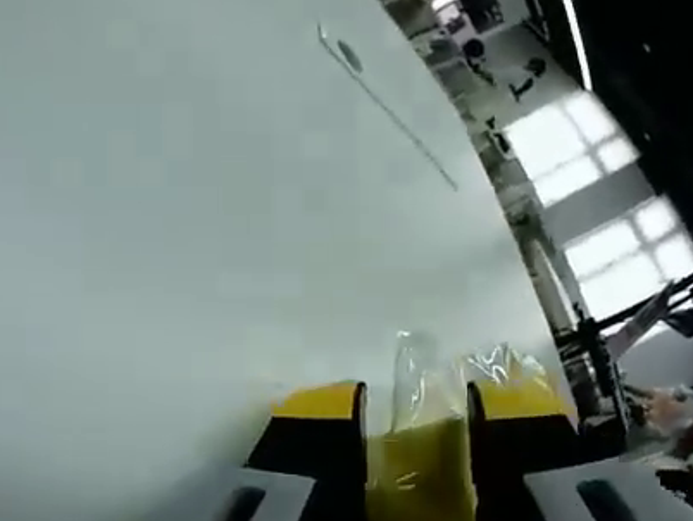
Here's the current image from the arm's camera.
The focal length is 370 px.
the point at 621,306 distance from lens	11.9 feet
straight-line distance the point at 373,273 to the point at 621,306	15.9 feet
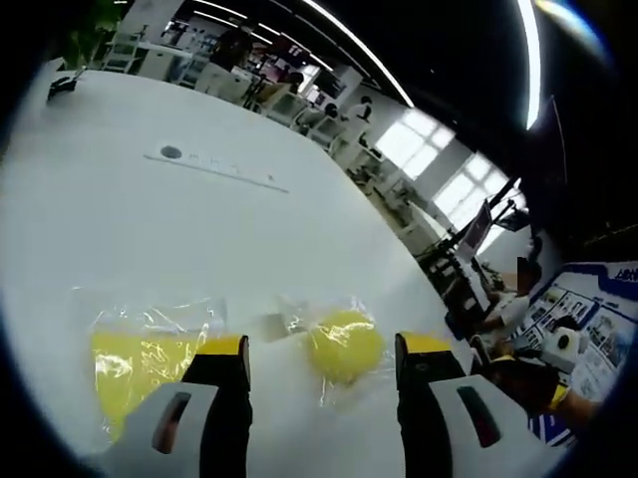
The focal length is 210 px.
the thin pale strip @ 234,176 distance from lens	1.1 feet
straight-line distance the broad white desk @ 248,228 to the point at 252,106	8.6 feet
